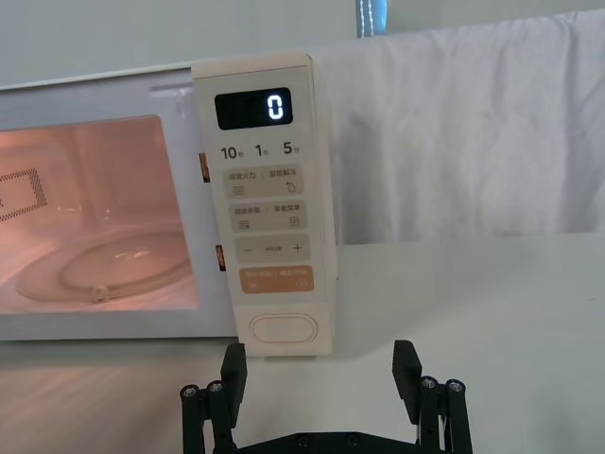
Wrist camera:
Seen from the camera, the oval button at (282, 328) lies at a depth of 31.3 cm.
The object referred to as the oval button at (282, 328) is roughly 5.8 cm long.
